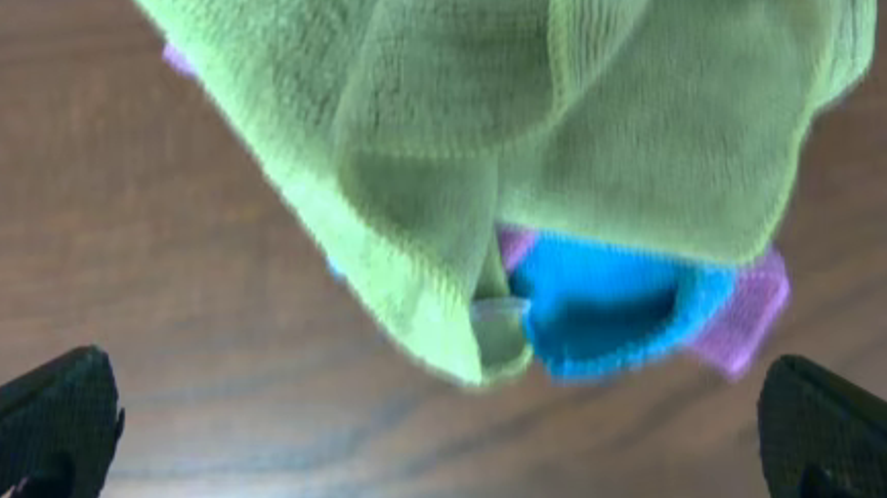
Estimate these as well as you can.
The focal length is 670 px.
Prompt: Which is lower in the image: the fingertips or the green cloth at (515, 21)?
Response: the fingertips

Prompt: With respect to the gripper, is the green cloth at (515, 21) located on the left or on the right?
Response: right

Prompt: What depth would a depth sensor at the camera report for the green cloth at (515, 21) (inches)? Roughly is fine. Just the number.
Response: 6

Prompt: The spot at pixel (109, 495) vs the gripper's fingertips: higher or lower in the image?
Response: lower

